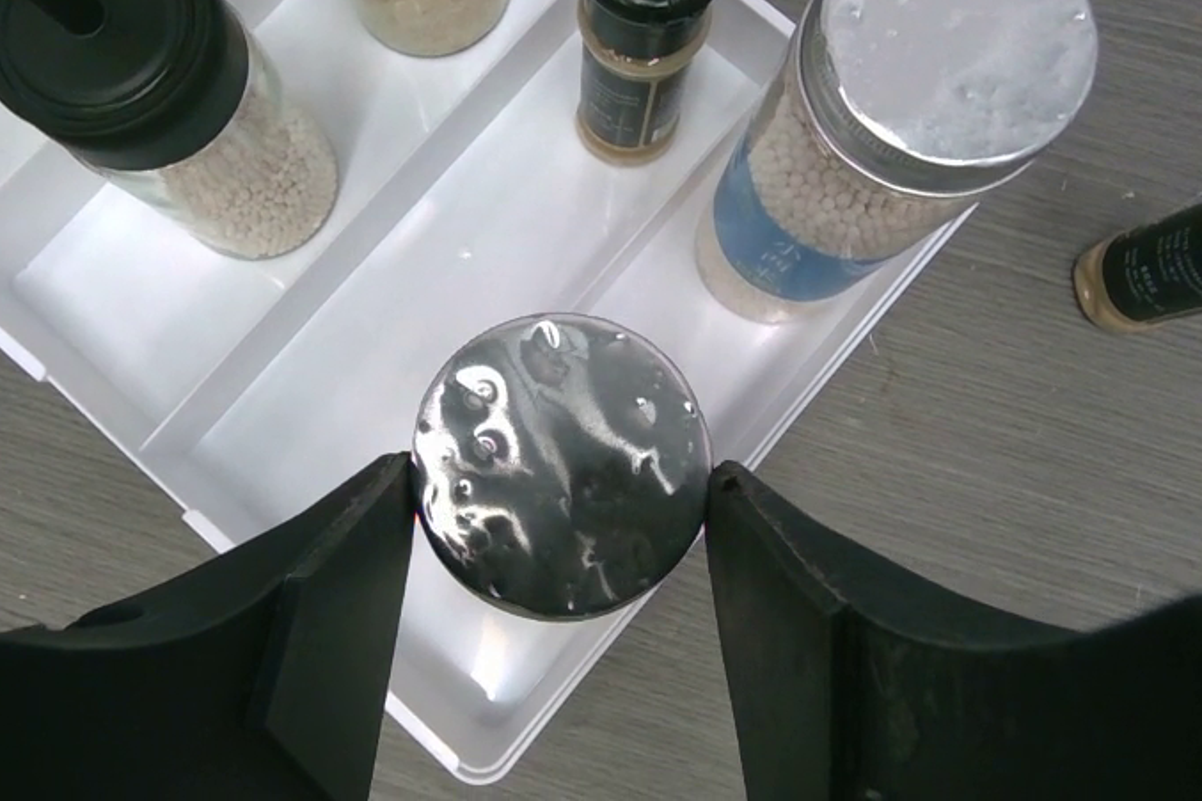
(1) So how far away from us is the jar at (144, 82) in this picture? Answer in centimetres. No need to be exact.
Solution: Roughly 19cm.
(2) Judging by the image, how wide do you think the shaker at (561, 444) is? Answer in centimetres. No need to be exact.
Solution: Roughly 5cm.
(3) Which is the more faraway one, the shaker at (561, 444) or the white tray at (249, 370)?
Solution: The white tray.
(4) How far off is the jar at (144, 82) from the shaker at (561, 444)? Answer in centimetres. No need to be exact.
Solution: Roughly 15cm.
